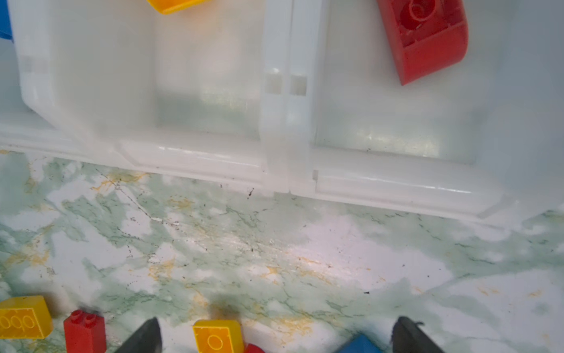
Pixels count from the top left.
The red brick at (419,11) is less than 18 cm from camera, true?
yes
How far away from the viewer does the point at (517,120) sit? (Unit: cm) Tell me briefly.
The depth of the point at (517,120) is 13.8 cm.
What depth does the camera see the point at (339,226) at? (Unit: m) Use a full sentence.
From the viewpoint of this photo, the point at (339,226) is 0.197 m away.
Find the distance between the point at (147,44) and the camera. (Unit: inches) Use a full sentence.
The z-distance from the camera to the point at (147,44) is 7.2 in.
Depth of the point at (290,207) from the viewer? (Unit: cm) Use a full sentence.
The z-distance from the camera to the point at (290,207) is 20.0 cm.
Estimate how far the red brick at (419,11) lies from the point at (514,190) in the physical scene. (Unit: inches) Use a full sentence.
The red brick at (419,11) lies at a distance from the point at (514,190) of about 3.7 in.
